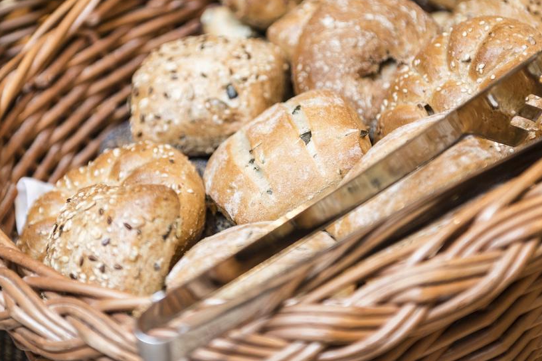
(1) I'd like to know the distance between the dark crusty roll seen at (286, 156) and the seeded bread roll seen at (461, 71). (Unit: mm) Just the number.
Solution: 91
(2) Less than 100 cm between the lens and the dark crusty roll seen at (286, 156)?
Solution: yes
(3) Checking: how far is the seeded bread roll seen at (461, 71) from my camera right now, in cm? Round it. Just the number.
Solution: 51
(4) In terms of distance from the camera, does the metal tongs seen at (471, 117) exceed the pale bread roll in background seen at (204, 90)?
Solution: no
